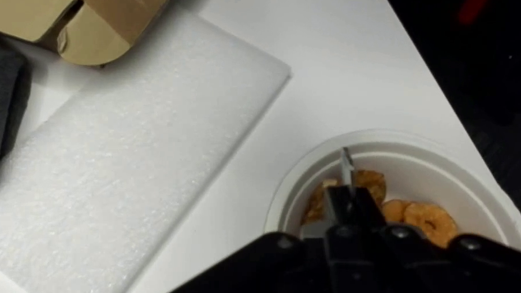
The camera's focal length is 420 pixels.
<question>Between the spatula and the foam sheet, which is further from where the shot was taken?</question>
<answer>the foam sheet</answer>
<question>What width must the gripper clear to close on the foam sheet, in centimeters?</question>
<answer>11.4 centimeters</answer>
